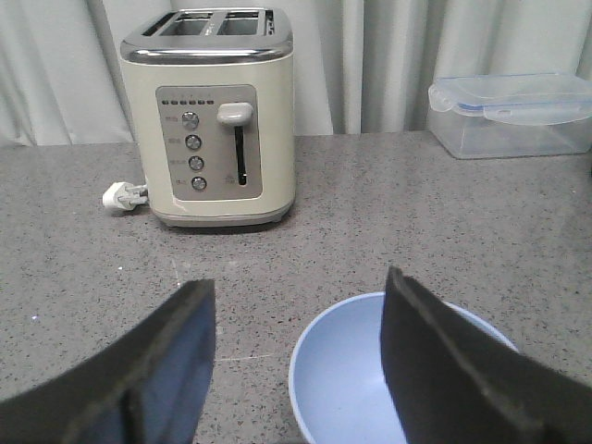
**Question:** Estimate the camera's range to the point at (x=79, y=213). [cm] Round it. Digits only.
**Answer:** 50

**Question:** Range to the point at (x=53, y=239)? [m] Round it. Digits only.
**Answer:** 0.46

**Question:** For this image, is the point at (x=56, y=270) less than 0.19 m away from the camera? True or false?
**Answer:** false

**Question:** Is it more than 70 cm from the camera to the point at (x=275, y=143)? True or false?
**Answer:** false

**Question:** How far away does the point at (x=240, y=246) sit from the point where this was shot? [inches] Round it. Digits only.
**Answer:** 17

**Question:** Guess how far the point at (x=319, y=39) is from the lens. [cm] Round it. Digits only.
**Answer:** 62

